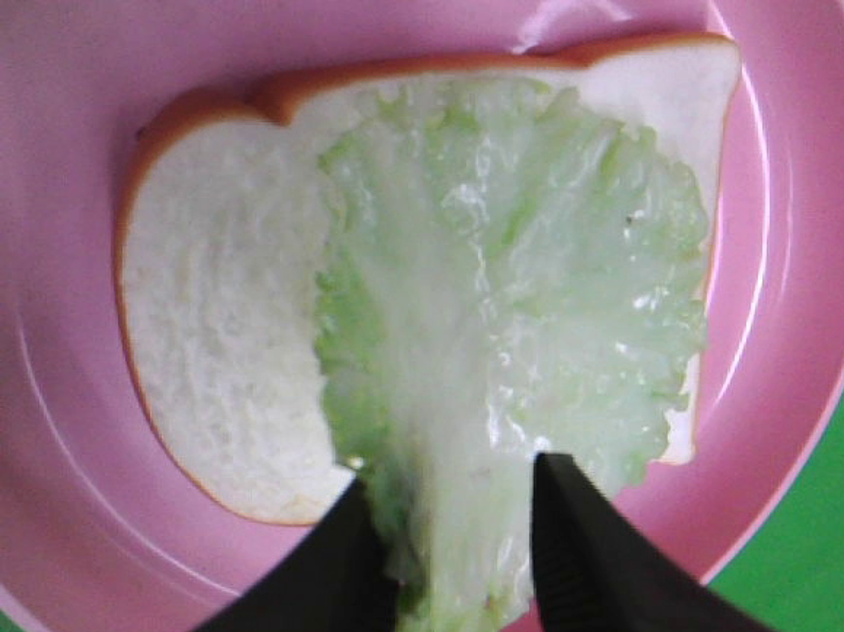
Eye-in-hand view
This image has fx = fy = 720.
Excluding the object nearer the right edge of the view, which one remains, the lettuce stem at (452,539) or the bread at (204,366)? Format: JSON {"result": "the bread"}
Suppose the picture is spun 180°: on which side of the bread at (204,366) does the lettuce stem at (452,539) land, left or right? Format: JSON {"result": "left"}
